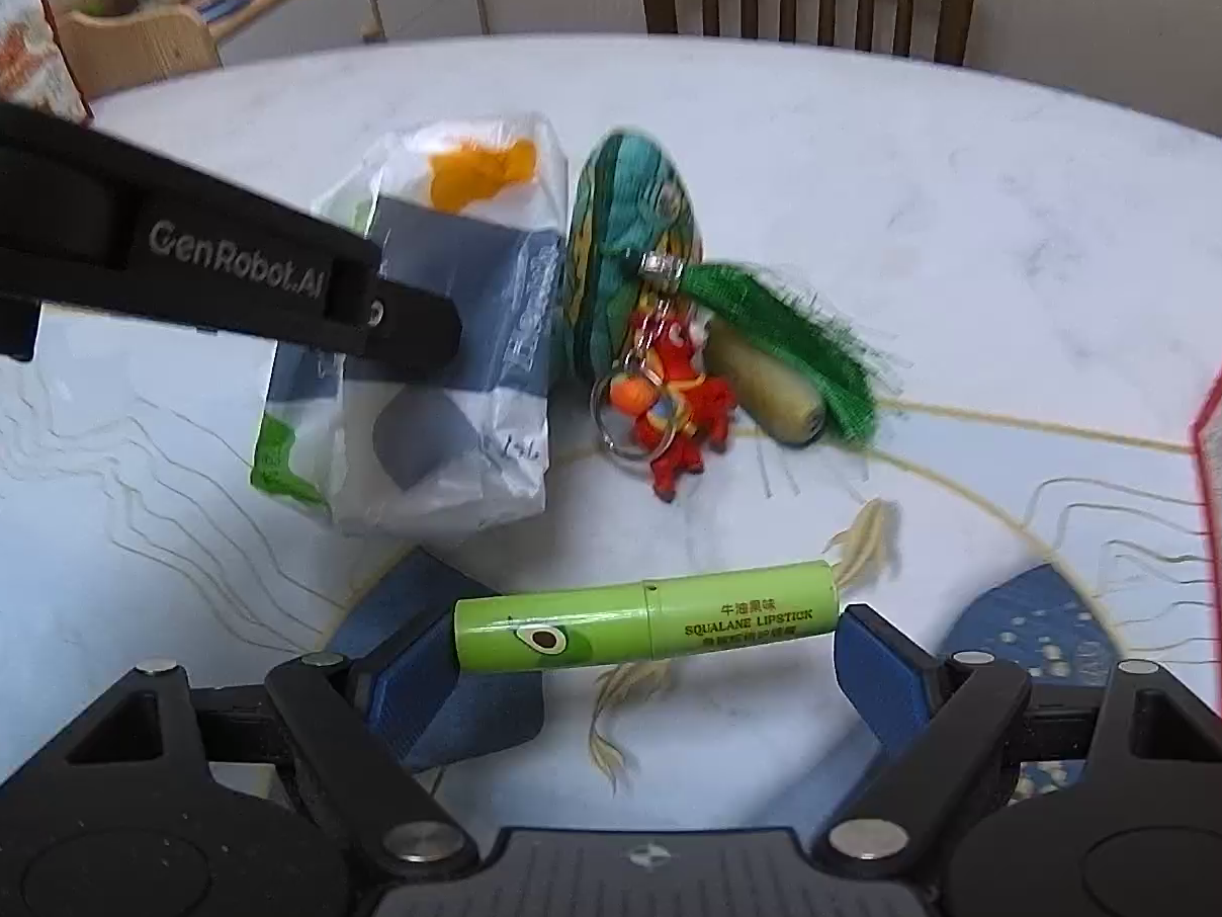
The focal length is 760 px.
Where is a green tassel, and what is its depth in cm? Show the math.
Pixel: (814, 344)
Edges: (711, 263), (876, 409)
Span in pixels = √((876 − 711)² + (409 − 263)²) = 220 px
Physical span ≈ 7.0 cm
Depth = focal length × physical span ÷ span in pixels = 760 × 7.0 ÷ 220 = 24.2 cm
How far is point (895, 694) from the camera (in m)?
0.11
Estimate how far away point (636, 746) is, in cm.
17.9
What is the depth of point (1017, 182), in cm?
32.6
